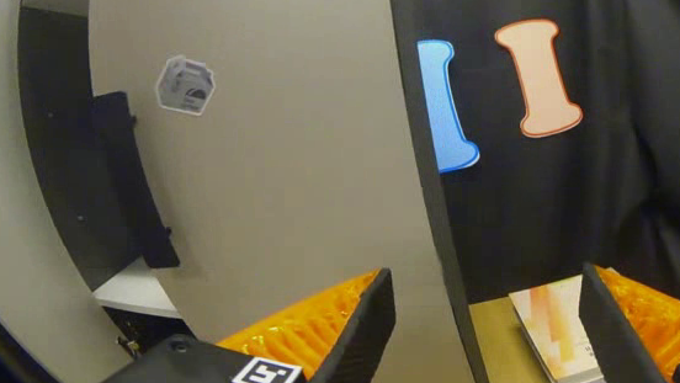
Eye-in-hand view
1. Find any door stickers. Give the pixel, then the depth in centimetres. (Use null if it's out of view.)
(186,85), 28.7 centimeters
